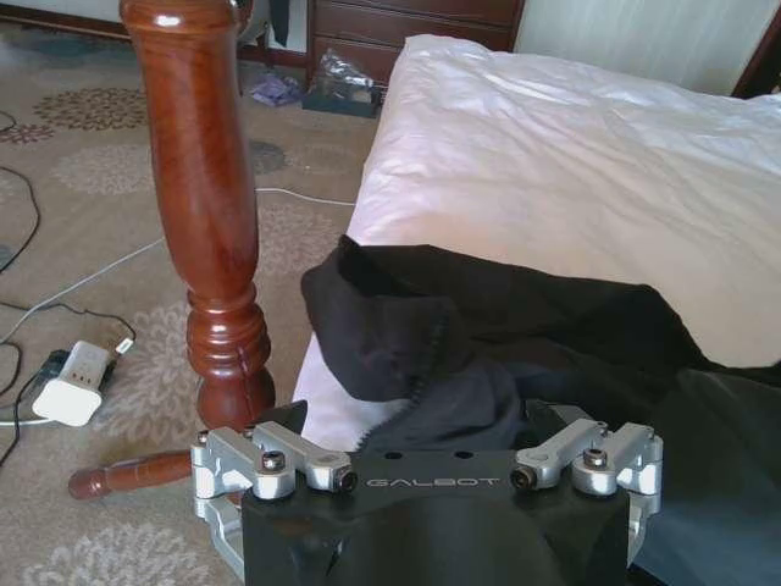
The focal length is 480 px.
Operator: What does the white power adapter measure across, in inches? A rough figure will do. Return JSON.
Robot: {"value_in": 4}
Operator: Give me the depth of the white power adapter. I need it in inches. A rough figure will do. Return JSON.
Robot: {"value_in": 38}
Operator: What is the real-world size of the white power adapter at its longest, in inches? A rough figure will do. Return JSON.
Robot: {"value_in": 7}
